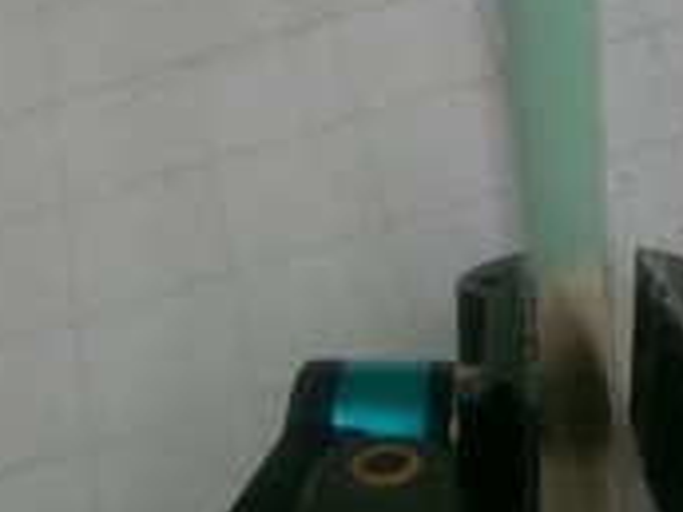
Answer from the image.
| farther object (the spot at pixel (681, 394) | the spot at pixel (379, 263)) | The spot at pixel (379, 263) |
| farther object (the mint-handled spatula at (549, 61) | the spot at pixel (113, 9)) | The spot at pixel (113, 9) |
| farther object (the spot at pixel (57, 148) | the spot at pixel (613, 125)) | The spot at pixel (57, 148) |
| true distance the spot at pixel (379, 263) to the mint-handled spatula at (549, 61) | 4.0 cm |
